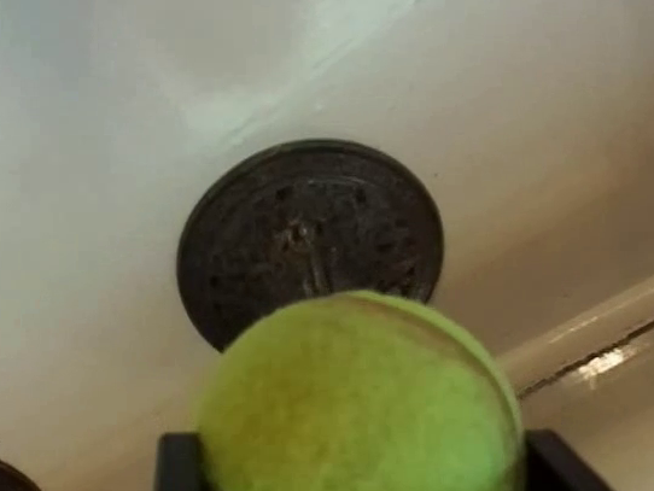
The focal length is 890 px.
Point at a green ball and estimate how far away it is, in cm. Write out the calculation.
Pixel: (356, 443)
Edges: (207, 471), (522, 450)
Span in the image = √((522 - 207)² + (471 - 450)²) = 316 px
Physical span ≈ 5.2 cm
Distance from the camera = focal length × physical span / span in the image = 890 × 5.2 / 316 = 14.6 cm
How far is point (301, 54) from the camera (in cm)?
26.3
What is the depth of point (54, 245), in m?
0.299
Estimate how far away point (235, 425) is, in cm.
14.7
